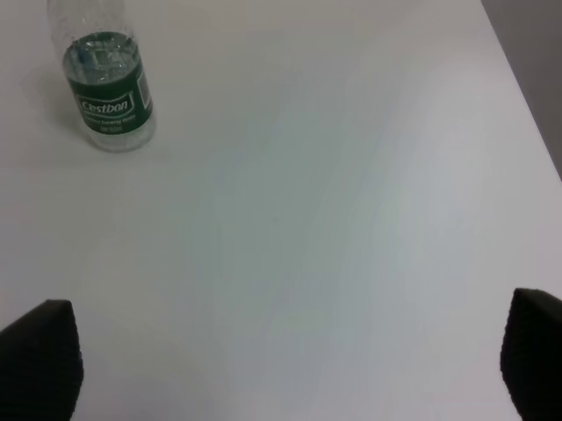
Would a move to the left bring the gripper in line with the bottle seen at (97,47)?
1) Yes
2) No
1
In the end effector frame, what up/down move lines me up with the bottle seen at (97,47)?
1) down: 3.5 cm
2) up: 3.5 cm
2
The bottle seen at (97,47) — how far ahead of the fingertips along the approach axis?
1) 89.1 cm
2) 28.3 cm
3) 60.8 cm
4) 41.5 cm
2
